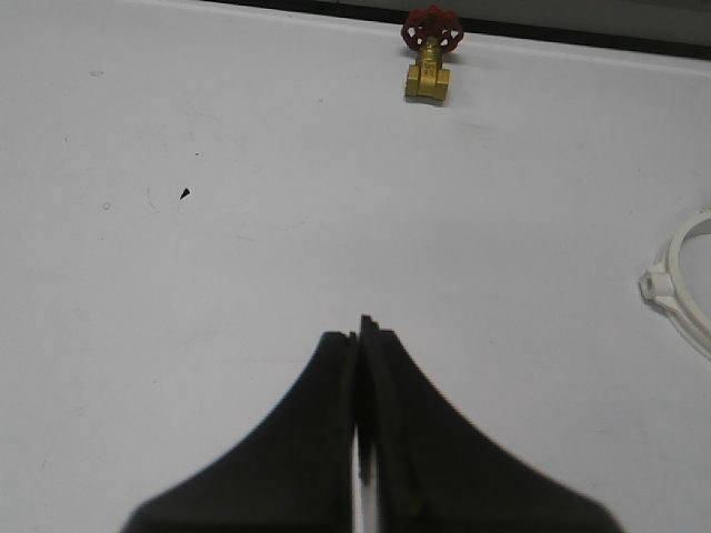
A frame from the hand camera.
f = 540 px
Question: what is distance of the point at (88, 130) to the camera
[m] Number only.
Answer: 0.403

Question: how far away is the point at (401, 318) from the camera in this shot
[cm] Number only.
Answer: 33.2

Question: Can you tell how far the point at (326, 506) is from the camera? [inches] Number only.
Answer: 2.4

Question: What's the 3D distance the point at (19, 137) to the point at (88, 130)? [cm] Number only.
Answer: 4.7

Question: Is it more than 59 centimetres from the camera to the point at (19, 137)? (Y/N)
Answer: N

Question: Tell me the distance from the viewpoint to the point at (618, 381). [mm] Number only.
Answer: 316

